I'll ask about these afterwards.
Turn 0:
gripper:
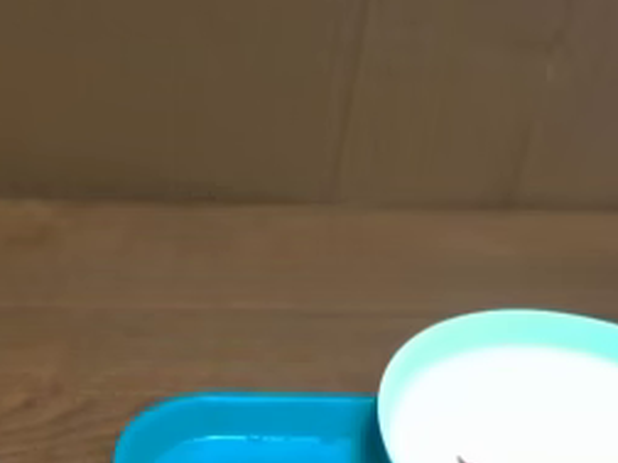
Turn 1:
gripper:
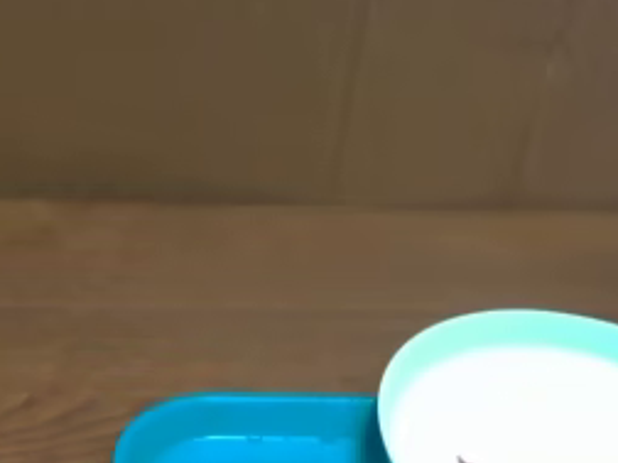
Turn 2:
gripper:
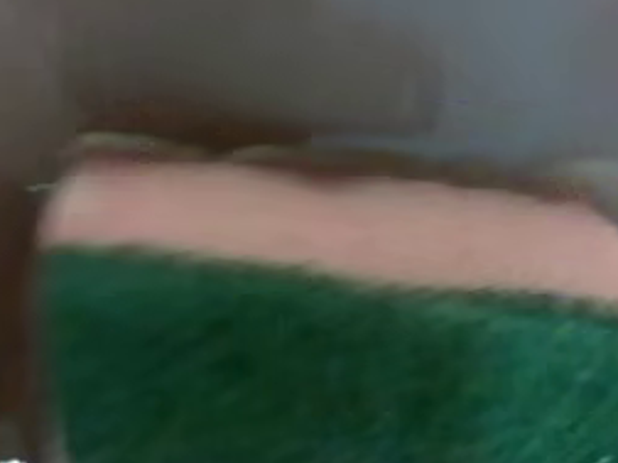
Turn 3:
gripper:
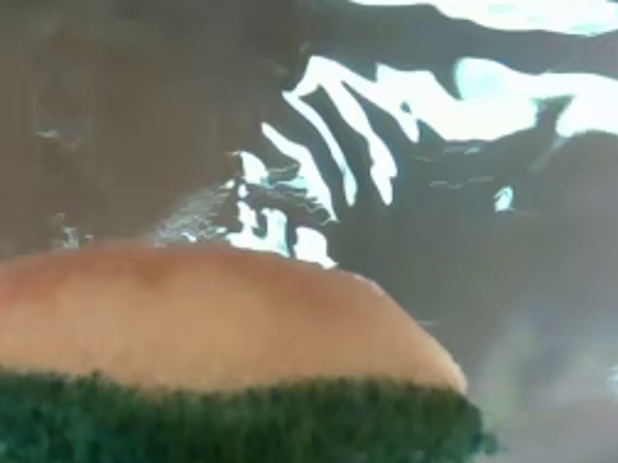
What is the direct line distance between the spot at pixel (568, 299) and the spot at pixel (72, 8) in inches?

4.0 inches

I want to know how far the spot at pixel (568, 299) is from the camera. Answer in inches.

6.1 inches

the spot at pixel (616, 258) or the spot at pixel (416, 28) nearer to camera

the spot at pixel (416, 28)

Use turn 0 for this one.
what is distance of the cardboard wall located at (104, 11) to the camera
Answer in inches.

21.5 inches

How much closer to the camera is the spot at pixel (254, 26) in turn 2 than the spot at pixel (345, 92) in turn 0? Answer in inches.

20.6 inches

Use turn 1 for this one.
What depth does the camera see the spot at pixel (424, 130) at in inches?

24.7 inches

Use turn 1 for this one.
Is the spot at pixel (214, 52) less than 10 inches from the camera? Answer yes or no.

no

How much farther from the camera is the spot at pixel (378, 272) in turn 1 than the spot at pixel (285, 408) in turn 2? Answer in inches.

18.5 inches

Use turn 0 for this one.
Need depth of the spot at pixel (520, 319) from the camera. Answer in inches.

16.6 inches

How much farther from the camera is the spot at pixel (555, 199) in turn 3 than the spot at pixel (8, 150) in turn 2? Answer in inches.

2.7 inches

